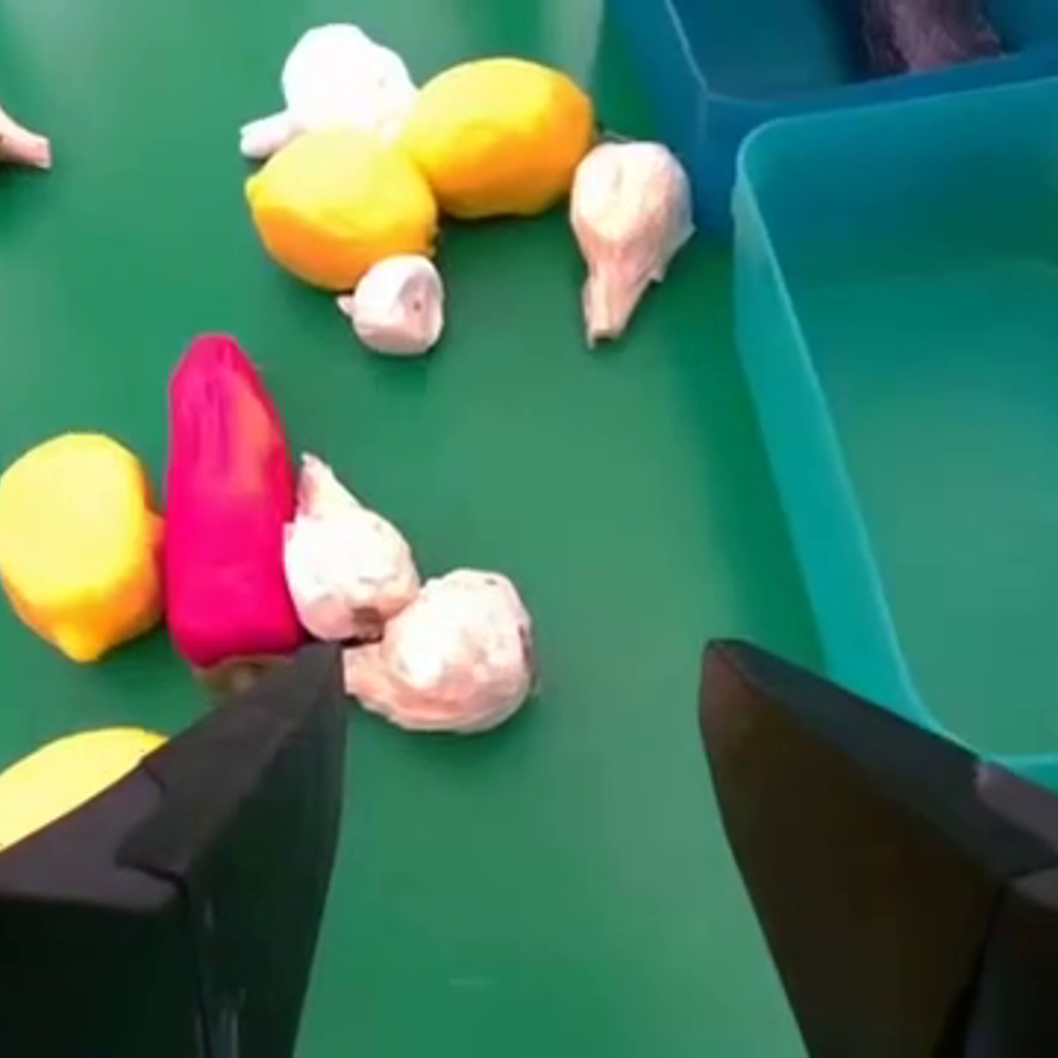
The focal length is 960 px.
<question>What would you say the width of the lemon near column 339, row 192 is? Answer in a sentence.</question>
<answer>The breadth of the lemon near column 339, row 192 is about 0.058 meters.</answer>
<question>what depth is the lemon near column 339, row 192 at
Answer in a sentence.</question>
<answer>The camera depth at the lemon near column 339, row 192 is 0.316 meters.</answer>
